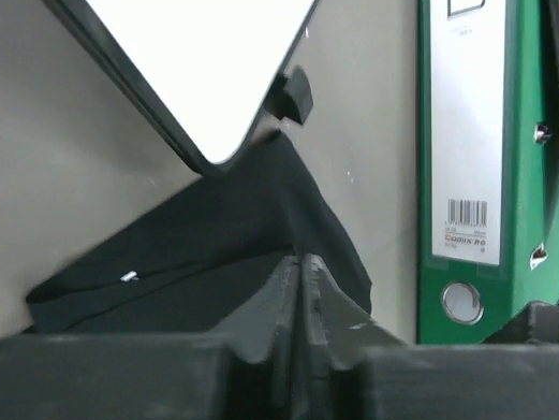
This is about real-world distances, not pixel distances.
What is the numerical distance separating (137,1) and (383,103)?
201 millimetres

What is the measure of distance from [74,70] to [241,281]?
0.121 meters

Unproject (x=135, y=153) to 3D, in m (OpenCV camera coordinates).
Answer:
(-0.061, -0.024, 0.180)

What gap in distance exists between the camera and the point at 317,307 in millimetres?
95

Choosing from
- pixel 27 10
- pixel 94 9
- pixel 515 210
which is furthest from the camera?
pixel 515 210

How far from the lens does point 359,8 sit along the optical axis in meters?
0.248

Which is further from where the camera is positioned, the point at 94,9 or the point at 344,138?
the point at 344,138

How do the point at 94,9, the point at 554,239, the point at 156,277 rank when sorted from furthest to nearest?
the point at 554,239 > the point at 156,277 > the point at 94,9

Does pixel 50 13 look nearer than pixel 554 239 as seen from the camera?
Yes

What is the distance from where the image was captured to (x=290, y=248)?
23.2cm

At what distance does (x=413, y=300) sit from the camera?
309mm

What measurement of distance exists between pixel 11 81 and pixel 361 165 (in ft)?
0.605

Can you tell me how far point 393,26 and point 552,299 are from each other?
21.7cm

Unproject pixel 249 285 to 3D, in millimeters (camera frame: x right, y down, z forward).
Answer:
(-15, 39, 218)

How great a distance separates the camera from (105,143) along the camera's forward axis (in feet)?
0.566

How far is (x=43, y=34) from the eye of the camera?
6.15 inches

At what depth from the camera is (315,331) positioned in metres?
0.081

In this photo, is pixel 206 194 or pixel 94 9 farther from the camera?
pixel 206 194

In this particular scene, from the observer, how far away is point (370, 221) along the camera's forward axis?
273mm

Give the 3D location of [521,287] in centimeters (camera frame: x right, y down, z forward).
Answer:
(15.2, 4.8, 25.4)

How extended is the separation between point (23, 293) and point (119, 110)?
3.16 inches

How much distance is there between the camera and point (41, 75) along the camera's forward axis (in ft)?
0.516

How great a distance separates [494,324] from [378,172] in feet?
0.406
